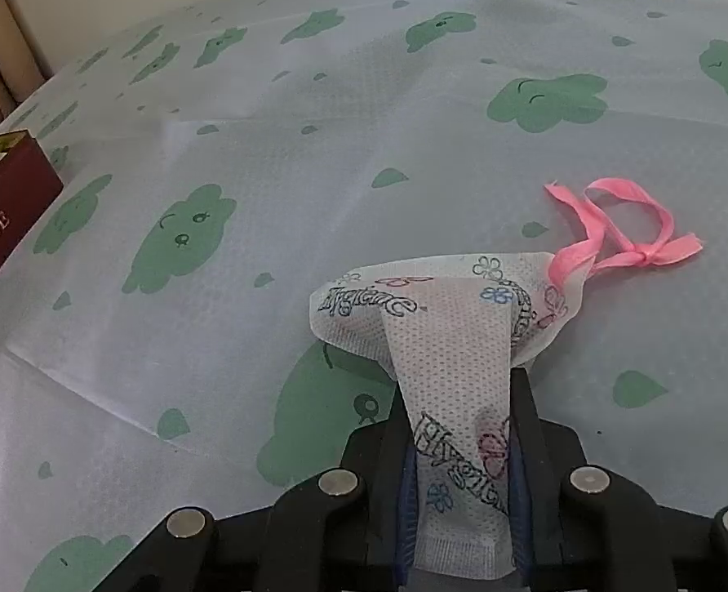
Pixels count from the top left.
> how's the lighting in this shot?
it's fairly dim and soft, with no harsh glare.
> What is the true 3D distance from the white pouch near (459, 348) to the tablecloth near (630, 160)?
Roughly 11.6 centimetres.
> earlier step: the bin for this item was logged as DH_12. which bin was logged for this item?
bin DH_12
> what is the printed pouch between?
it's between the two black gripper fingers.
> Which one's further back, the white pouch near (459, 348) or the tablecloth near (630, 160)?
The tablecloth.
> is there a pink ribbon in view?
yes, there's a pink ribbon on the right side.
